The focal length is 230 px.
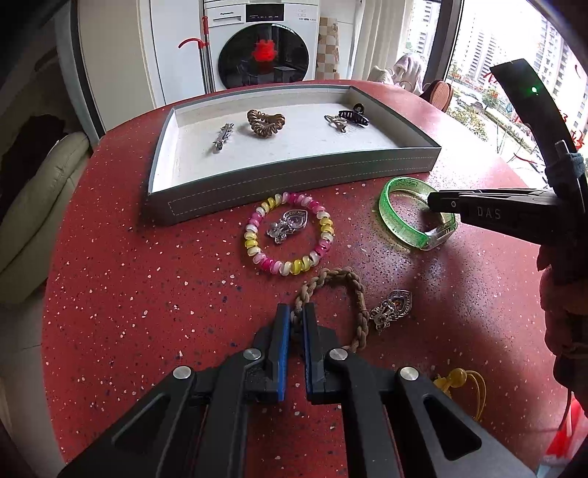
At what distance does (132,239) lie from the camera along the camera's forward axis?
158mm

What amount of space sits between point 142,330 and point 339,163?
19.4cm

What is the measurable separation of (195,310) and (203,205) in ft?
0.26

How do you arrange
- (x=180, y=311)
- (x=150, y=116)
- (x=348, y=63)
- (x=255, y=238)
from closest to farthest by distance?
1. (x=180, y=311)
2. (x=255, y=238)
3. (x=150, y=116)
4. (x=348, y=63)

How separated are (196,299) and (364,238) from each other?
127 millimetres

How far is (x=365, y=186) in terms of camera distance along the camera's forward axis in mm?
199

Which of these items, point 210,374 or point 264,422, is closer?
point 210,374

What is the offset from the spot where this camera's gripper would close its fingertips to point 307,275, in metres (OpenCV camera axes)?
(0.008, -0.019, 0.016)

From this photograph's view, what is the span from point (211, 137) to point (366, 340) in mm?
269

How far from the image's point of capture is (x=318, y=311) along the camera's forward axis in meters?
0.13

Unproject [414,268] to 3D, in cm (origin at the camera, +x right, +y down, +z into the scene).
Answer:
(8.8, 1.2, 15.2)

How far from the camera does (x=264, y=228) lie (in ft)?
0.55

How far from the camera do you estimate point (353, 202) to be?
0.19m

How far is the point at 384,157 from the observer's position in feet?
0.60

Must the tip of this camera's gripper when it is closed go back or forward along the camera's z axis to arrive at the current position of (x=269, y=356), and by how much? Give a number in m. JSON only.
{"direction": "back", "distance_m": 0.053}

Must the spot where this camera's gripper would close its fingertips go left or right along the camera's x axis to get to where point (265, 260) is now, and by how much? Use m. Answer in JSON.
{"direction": "left", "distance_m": 0.019}

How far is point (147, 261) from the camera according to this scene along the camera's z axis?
148mm

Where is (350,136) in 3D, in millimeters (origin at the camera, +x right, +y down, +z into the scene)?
(66, -139, 245)

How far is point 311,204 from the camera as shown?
17.2 cm

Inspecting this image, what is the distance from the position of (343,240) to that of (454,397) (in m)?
0.14

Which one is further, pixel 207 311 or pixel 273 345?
pixel 207 311

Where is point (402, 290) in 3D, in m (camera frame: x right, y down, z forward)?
(0.073, 0.027, 0.143)

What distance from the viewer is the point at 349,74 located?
44.47 inches

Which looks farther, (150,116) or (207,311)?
(150,116)

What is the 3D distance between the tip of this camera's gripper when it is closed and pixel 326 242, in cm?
5.1

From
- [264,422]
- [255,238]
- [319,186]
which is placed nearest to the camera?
[264,422]

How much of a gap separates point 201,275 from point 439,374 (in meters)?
0.17
